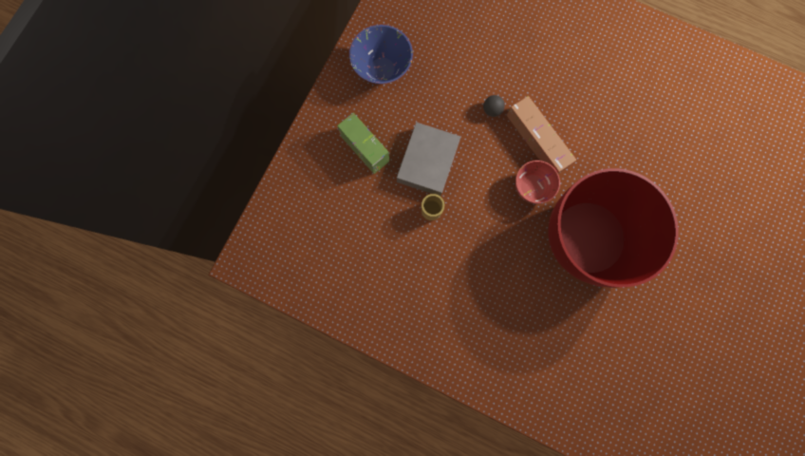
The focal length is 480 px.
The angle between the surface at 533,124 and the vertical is 90 degrees.
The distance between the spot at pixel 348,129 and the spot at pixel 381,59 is 19.2 centimetres.
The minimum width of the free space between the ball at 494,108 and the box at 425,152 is 7.6 centimetres.
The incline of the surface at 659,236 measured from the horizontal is 84 degrees.
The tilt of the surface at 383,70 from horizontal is 0 degrees.
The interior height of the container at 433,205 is 4.2 centimetres.
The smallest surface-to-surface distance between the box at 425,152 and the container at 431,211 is 1.1 centimetres.
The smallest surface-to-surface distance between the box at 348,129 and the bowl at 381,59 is 6.9 centimetres.
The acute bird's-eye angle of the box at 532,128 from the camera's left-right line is 56 degrees.
